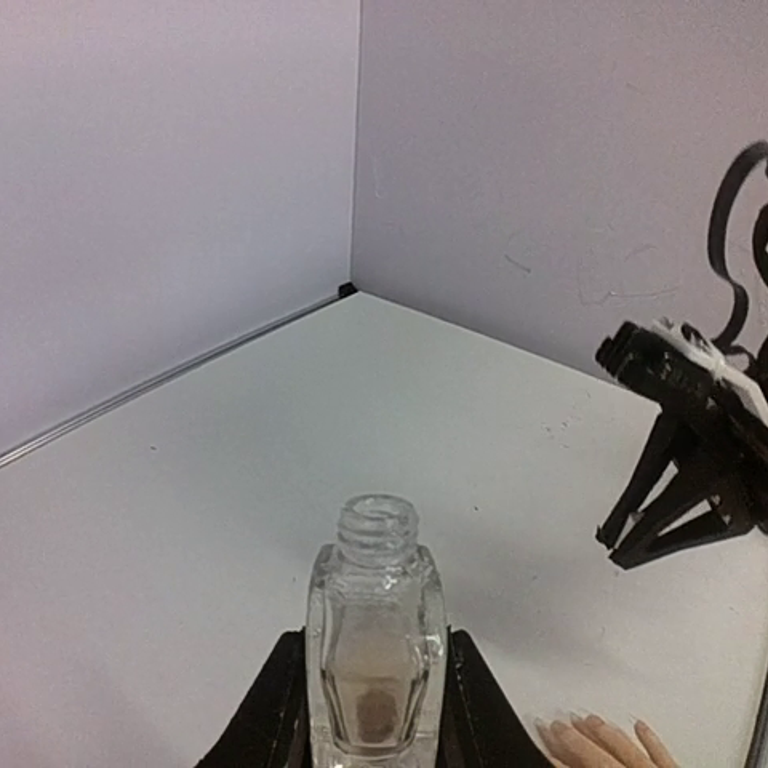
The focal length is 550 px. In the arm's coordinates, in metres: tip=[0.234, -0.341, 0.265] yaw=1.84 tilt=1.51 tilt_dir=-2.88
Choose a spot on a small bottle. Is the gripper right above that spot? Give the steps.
Small bottle: pixel (378, 620)
Spot straight below the gripper: (381, 649)
Offset right in the image ≈ -0.002 m
Offset up in the image ≈ -0.008 m, after correcting for the viewing angle (in raw pixels, the point is above the landing spot)
Image right, in the arm's axes = (cos(yaw), sin(yaw)) = (cos(1.84), sin(1.84)) = (-0.266, 0.964)
Image up, in the arm's axes = (-sin(yaw), cos(yaw)) = (-0.964, -0.266)
Move = offset right × image right + offset up × image up = -0.002 × (-0.266, 0.964) + (-0.008) × (-0.964, -0.266) = (0.008, 0.000) m
New position = tip + move = (0.234, -0.341) + (0.008, 0.000) = (0.242, -0.341) m
Length of the move = √(0.008² + 0.000²) = 0.008 m
Lined up (within 0.02 m)? 0.008 < 0.02, so yes
